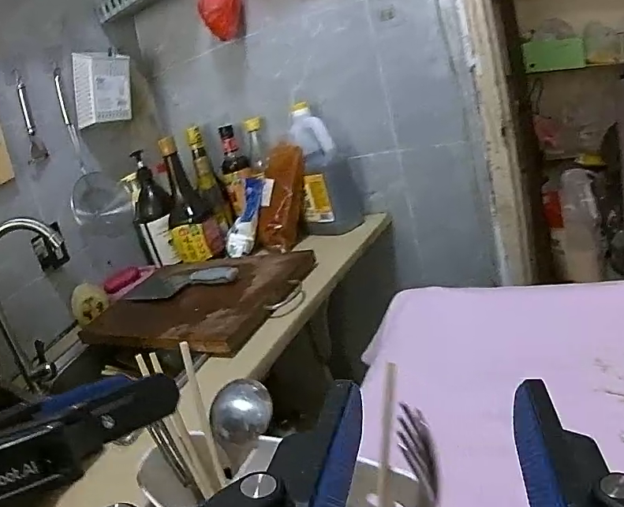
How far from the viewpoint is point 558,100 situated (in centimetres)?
173.5

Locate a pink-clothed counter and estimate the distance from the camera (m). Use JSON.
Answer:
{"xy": [587, 353], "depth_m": 0.408}

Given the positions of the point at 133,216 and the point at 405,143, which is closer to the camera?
the point at 405,143

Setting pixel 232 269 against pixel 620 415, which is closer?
pixel 620 415

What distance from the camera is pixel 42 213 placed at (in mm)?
860

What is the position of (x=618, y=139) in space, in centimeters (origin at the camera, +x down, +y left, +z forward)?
(-42.8, -106.8, 144.6)

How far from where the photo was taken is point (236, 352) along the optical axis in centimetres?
61.1

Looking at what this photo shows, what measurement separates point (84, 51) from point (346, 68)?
597 millimetres

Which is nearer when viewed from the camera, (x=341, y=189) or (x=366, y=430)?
(x=366, y=430)

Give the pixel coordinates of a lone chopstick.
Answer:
(386, 430)

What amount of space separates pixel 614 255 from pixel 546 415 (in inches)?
72.02

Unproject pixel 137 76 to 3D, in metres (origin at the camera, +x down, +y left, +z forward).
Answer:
(-0.405, 0.428, 1.040)

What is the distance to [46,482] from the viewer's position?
13.5 cm

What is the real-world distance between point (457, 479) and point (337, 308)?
2.484ft

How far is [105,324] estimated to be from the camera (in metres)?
0.79

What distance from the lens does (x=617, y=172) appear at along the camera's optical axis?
1485 mm

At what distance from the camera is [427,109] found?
840 millimetres

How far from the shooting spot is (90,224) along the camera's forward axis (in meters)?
0.95

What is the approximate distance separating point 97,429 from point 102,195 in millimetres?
917
